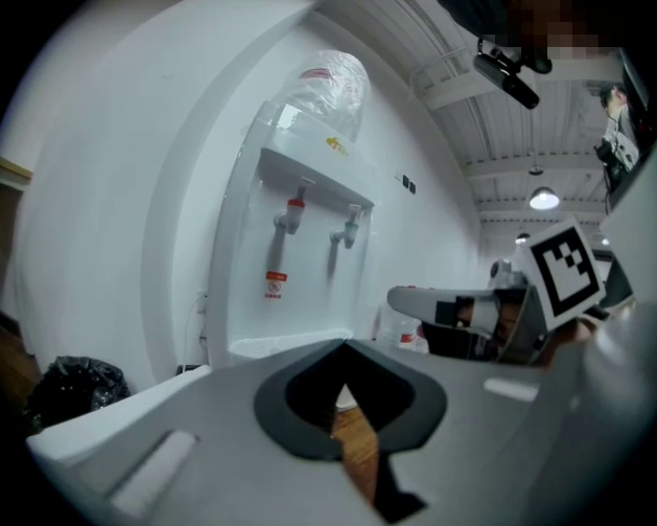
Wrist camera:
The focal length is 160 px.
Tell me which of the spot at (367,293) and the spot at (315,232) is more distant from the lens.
The spot at (367,293) is deeper.
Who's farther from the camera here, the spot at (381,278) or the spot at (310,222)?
the spot at (381,278)
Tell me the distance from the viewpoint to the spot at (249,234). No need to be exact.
Depth: 8 inches.
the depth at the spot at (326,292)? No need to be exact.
Maybe 12 inches.
